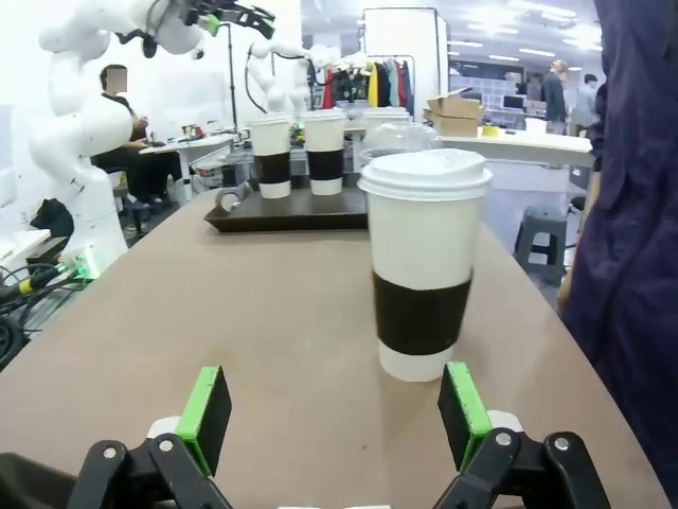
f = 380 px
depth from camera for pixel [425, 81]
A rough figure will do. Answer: About 4517 mm.
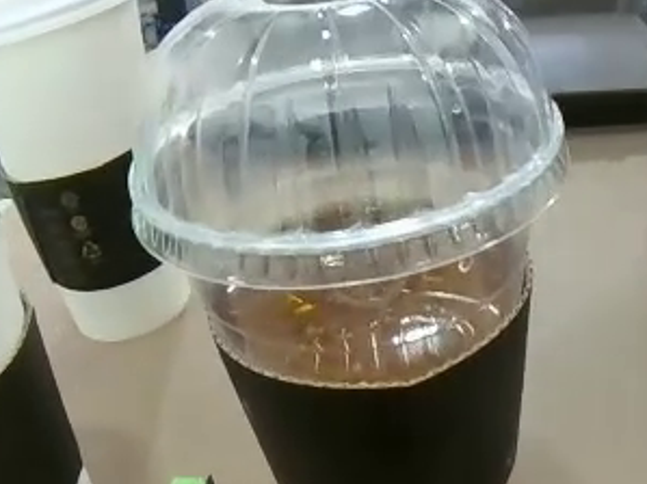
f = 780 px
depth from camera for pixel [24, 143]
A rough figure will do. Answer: About 307 mm.
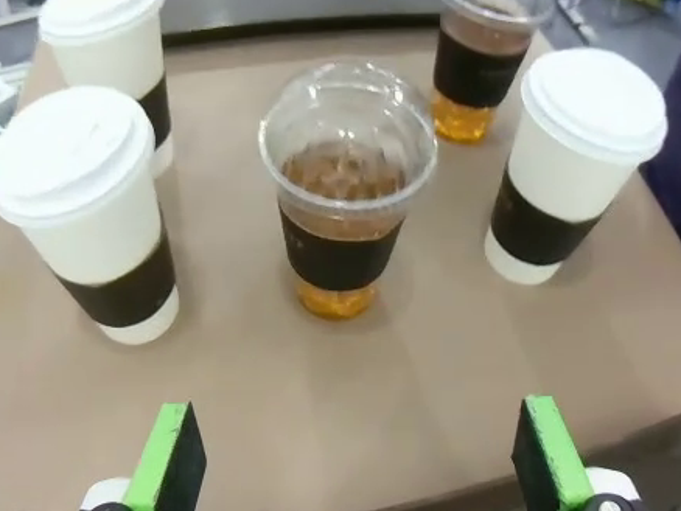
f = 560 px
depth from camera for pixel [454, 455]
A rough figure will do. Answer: About 333 mm.
